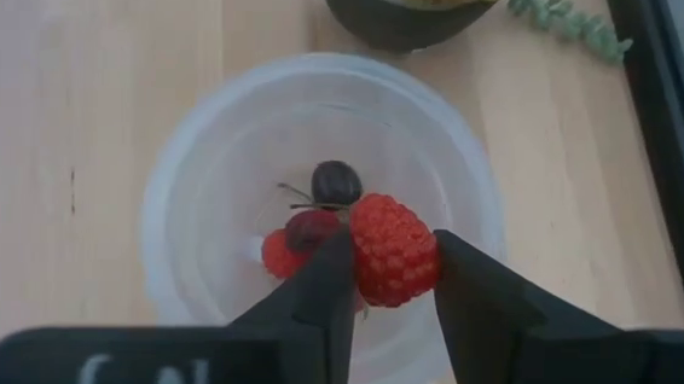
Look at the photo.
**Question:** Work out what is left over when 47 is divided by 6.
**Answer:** Dividing 47 by 6 leaves a remainder of 5.

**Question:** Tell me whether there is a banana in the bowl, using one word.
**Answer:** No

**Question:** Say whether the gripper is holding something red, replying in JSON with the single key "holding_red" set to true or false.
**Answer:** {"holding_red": true}

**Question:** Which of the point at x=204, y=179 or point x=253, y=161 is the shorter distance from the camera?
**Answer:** The point at x=204, y=179.

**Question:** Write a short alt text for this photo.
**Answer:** Gripper holding a raspberry above a bowl

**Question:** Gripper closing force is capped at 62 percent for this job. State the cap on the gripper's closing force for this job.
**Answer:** The gripper's closing force is capped at 62 percent.

